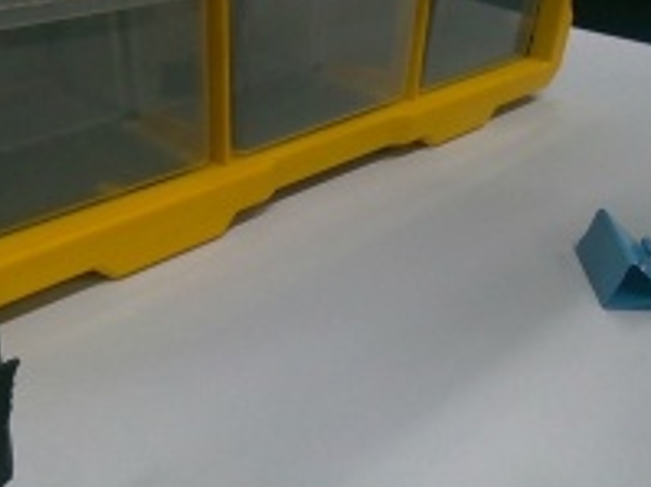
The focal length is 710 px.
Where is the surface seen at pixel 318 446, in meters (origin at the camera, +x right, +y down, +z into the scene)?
(-0.002, 0.057, 0.195)

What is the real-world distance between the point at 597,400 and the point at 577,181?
0.161m

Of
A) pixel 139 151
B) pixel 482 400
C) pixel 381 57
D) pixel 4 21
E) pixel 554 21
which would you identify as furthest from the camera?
pixel 554 21

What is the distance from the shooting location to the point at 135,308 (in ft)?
0.799

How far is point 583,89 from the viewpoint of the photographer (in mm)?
472

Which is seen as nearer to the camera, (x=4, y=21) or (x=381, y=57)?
(x=4, y=21)

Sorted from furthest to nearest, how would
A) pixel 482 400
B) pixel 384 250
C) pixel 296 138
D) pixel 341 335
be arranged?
pixel 296 138
pixel 384 250
pixel 341 335
pixel 482 400

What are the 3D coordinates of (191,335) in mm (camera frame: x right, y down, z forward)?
(-45, 31, 234)

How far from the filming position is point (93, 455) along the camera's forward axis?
186 mm

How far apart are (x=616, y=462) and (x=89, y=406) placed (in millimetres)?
150

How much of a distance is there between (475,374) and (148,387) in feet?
0.336

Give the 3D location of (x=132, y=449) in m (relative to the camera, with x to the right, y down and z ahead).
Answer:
(-0.053, 0.057, 0.189)

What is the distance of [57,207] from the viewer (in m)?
0.243

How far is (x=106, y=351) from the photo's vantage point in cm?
22.3

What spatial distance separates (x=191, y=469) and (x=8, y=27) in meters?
0.131

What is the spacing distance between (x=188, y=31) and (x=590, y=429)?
0.185 m

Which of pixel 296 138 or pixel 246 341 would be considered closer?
pixel 246 341

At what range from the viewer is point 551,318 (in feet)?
0.831

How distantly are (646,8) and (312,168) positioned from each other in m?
0.413

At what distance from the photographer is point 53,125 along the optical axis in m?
0.229

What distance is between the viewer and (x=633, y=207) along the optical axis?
332 millimetres

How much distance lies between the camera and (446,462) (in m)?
0.192

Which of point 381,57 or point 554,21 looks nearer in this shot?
point 381,57
